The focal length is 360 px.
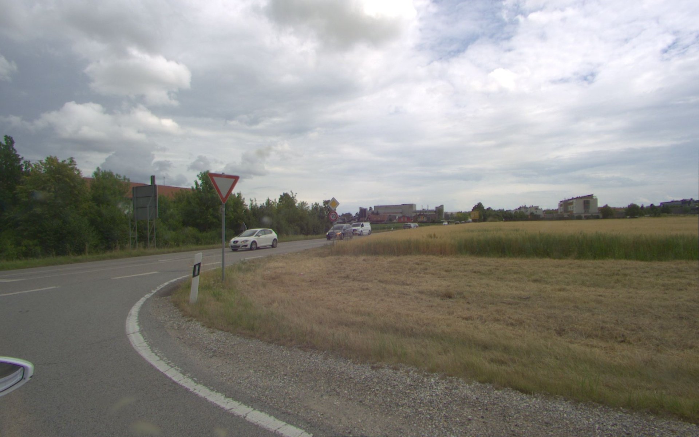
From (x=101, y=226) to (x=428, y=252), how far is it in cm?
2708

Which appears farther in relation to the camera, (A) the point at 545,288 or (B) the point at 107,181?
(B) the point at 107,181

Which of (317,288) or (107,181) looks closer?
(317,288)

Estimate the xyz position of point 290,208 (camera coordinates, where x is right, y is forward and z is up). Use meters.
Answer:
(-9.68, 58.39, 2.57)

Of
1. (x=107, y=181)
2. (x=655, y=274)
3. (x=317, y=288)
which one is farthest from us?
(x=107, y=181)

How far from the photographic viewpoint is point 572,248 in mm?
15034

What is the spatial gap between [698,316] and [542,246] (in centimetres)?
949

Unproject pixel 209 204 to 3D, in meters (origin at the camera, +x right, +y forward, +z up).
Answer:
(-16.66, 42.48, 2.31)

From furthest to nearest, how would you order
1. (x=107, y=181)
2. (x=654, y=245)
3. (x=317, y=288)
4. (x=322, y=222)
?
1. (x=322, y=222)
2. (x=107, y=181)
3. (x=654, y=245)
4. (x=317, y=288)

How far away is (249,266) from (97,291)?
5.18 m

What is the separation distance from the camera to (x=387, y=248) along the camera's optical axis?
17.4 m

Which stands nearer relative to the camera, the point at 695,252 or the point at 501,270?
the point at 501,270

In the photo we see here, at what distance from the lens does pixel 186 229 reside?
126 ft

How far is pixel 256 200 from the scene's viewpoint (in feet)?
176

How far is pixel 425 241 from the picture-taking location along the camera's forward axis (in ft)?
54.6

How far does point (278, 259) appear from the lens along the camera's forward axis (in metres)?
15.3

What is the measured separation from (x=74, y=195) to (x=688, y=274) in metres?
36.2

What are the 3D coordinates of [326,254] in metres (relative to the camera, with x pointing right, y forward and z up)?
(-1.25, 19.12, -1.52)

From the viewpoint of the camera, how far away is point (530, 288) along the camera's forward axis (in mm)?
8742

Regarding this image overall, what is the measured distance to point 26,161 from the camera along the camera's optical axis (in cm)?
3080

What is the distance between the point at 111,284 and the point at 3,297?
2.11 metres

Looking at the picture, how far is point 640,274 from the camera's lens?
1032 cm

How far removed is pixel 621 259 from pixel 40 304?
709 inches
